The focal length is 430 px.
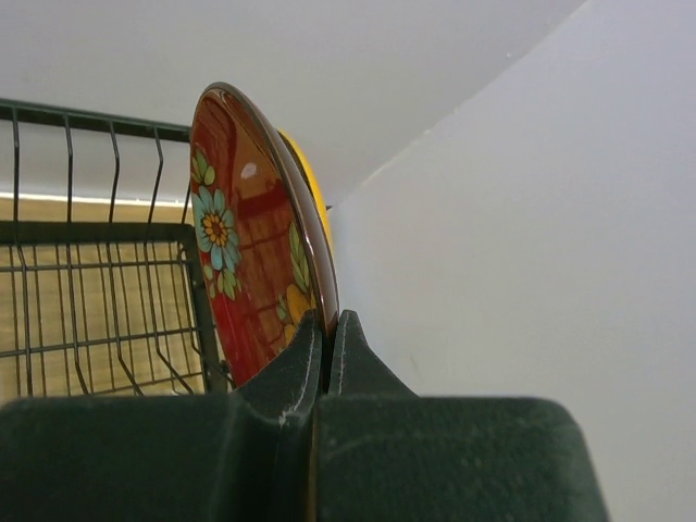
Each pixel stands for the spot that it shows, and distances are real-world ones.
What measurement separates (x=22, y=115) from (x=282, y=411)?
0.263 metres

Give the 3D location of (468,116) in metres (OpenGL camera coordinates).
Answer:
(0.126, 0.157, -0.457)

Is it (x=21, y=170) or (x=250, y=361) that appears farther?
(x=21, y=170)

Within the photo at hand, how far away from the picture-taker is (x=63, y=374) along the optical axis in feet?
1.270

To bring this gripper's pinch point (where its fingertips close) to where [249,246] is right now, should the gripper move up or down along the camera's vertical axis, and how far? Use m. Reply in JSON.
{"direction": "up", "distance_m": 0.027}

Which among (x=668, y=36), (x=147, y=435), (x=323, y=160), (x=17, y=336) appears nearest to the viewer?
(x=147, y=435)

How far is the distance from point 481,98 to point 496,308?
0.219 metres

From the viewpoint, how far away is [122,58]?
0.311 m

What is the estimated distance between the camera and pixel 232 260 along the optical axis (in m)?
0.210

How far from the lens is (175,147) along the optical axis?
1.421 ft

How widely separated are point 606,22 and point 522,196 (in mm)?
155

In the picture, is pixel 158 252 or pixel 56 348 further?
pixel 158 252

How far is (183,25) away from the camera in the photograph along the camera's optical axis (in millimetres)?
296

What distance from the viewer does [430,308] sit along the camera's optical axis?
0.516m

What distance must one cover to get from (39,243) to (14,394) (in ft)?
0.452

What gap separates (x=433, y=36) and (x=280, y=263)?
0.284m

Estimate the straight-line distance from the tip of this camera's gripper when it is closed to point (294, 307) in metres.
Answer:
0.027

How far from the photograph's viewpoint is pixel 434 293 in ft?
1.674

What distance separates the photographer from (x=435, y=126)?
49.2 cm

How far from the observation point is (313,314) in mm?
136

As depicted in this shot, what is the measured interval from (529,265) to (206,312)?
33.6cm

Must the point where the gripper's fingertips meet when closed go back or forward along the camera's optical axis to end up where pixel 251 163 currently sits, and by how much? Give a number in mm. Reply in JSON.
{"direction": "forward", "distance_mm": 22}

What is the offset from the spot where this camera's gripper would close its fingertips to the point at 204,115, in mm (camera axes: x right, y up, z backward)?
(-59, 85, -39)

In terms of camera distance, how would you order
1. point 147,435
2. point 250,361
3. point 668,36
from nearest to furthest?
point 147,435 → point 250,361 → point 668,36

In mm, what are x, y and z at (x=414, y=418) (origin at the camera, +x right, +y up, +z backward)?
(5, -12, -33)

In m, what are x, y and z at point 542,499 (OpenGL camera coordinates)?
(0.013, -0.016, -0.029)

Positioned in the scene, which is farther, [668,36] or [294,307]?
[668,36]
